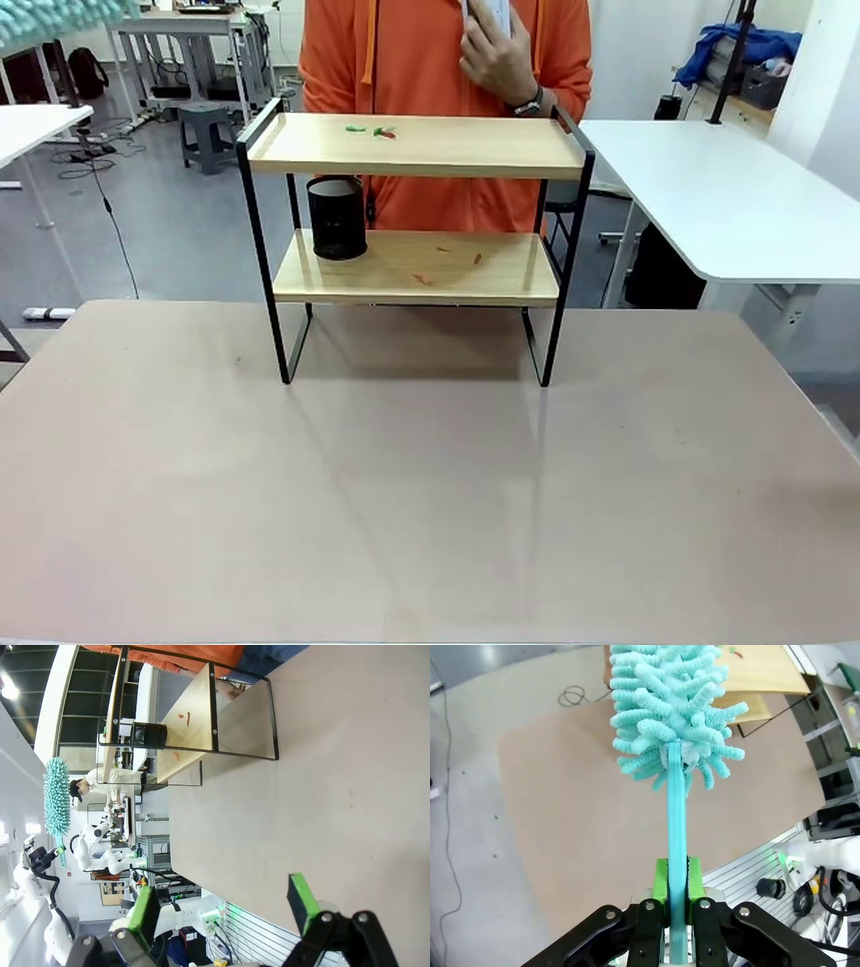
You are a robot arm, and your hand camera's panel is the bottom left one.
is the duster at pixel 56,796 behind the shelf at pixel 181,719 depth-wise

yep

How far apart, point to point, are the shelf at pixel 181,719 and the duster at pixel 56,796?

Just about 51.9 centimeters.

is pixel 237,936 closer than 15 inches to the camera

nope

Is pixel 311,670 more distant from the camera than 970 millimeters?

nope

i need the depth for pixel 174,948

It's 204.0 centimeters away.

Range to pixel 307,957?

About 7.4 centimeters from the camera.

